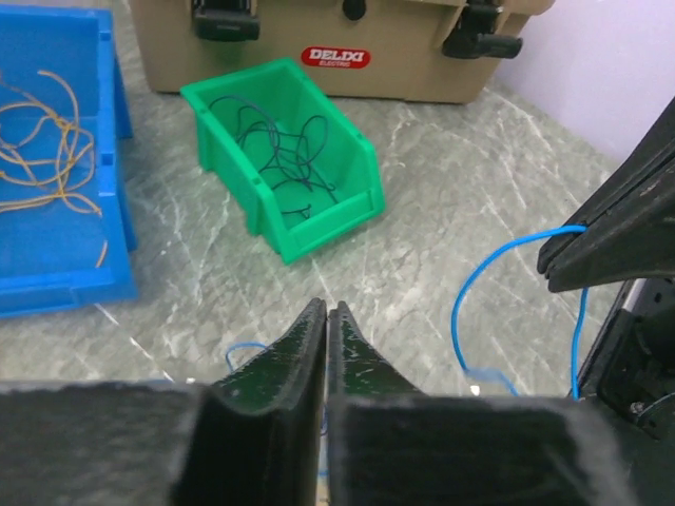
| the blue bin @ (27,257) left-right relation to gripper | left |
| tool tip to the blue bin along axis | 15.0 centimetres |
